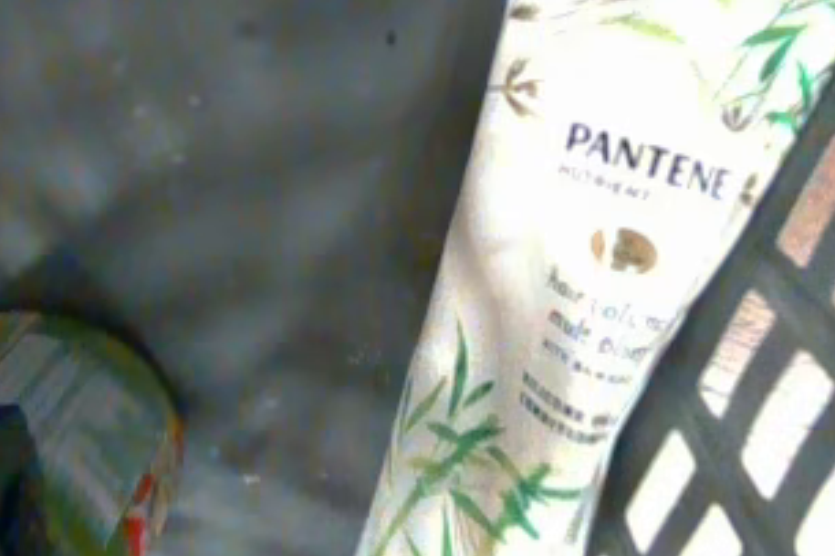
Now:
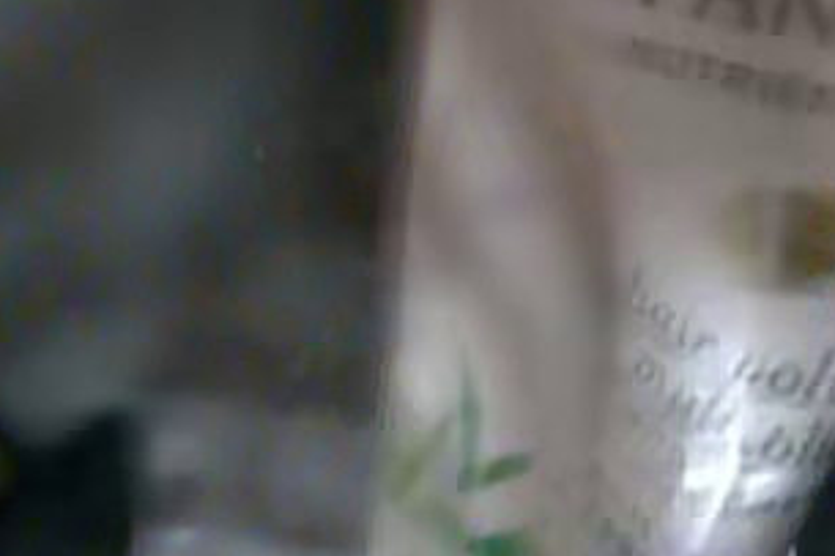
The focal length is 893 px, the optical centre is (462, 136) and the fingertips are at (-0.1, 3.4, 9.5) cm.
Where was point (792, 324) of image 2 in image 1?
[615, 287]
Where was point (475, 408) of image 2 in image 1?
[465, 364]
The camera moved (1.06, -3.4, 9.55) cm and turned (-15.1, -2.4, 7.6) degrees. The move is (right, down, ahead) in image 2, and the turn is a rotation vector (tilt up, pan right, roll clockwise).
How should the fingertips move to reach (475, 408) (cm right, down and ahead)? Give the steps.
Match in image 1: (465, 364)
Lens distortion: small
With the camera's turn undone = (465, 364) rotated by (15.1, 2.4, -7.6) degrees = (516, 120)
Parallax in y = 120 - 408 = -288 px
Pixels from centre = 120 - 136 = -16 px
Depth = (focal length * move down - pixels from centre * move ahead) / parallax = (893 * (-3.4) - (-16) * 9.55) / (-288) = (-3036.2 - (-152.8)) / (-288) = -2883.4 / (-288) = 10.0 cm
Right of the camera = (x - centre x) * depth / focal length = (475 - 462) * 10.0 / 893 = 0.1 cm
Down from the camera = (y - centre y) * depth / focal length = (408 - 136) * 10.0 / 893 = 3.0 cm
Offset = (right, down, depth) - fingertips = (0.1, 3.0, 10.0) - (-0.1, 3.4, 9.5) = (0.2, -0.4, 0.5) cm
If I closed now, would that point be between the fingertips? maybe
